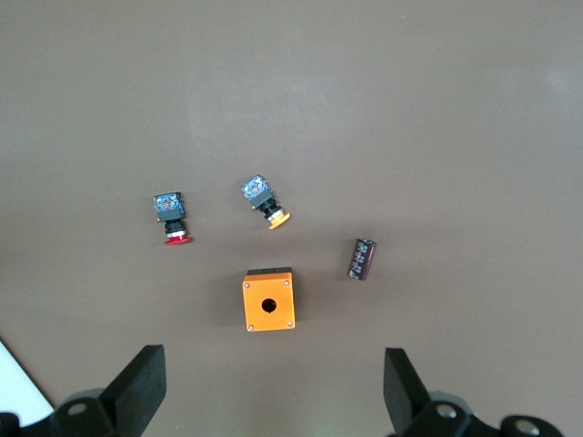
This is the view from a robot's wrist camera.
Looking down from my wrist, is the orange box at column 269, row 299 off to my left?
Yes
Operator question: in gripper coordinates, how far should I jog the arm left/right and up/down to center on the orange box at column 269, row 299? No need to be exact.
Left by 4 centimeters, down by 10 centimeters
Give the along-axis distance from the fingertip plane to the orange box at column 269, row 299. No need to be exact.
Roughly 39 centimeters
